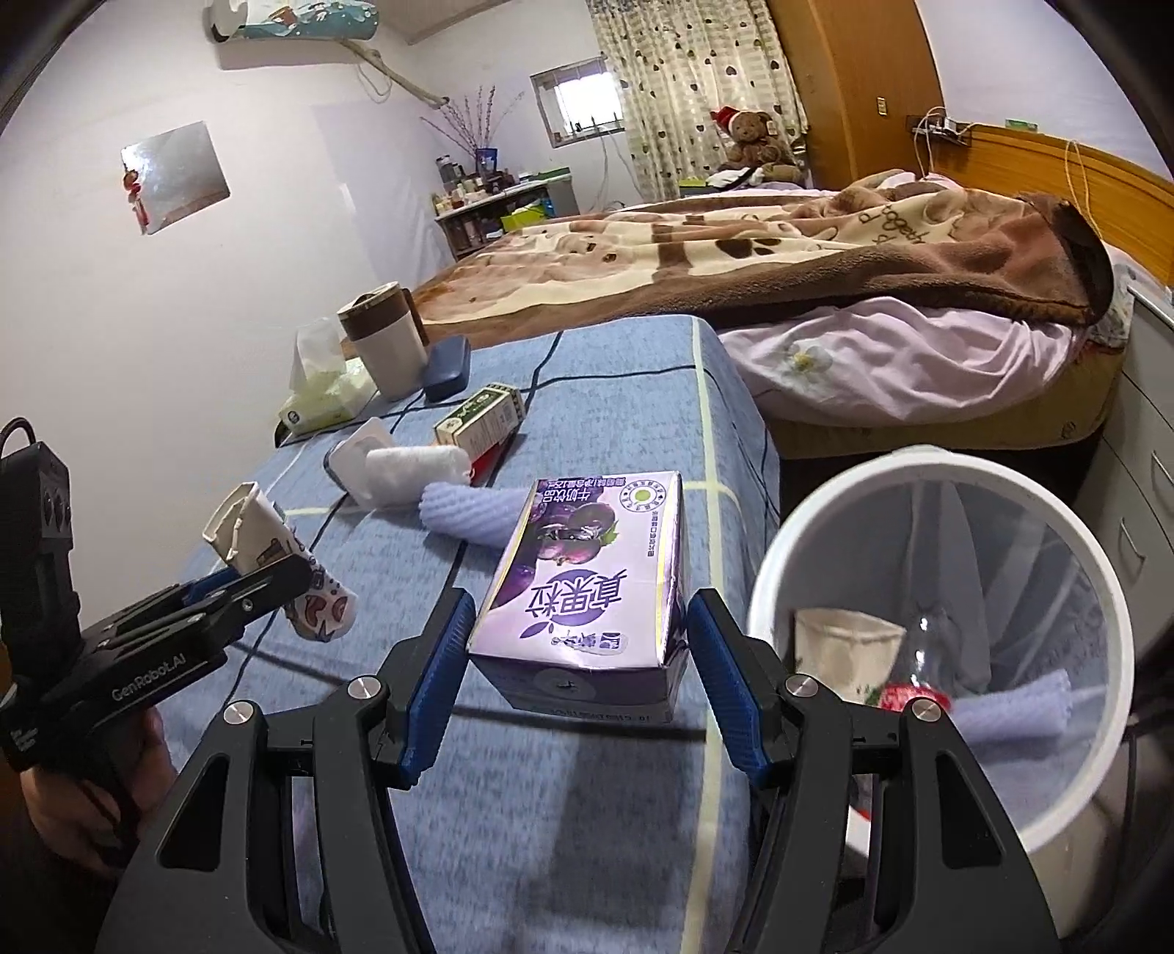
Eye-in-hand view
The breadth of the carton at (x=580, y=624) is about 5.1cm.
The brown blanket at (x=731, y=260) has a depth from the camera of 79.0cm.
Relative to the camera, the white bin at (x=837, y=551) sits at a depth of 23.6cm.
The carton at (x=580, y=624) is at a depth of 10.4cm.
